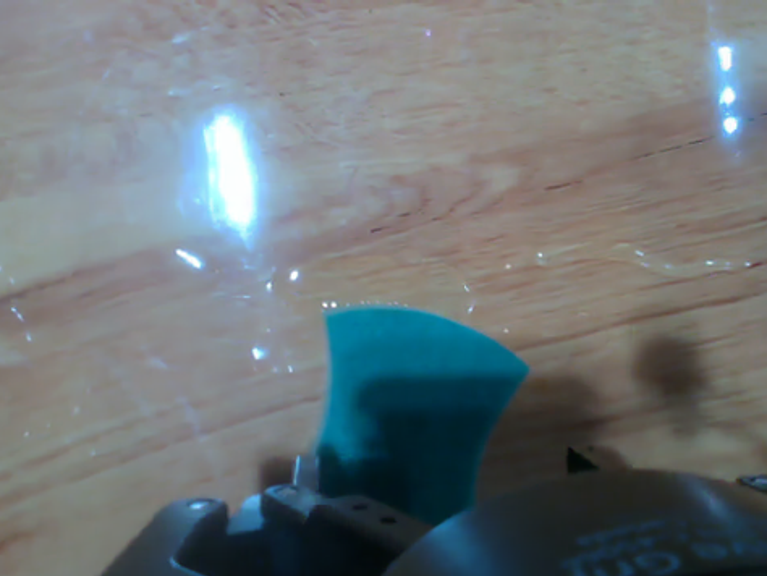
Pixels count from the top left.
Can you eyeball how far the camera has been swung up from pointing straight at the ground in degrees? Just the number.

7

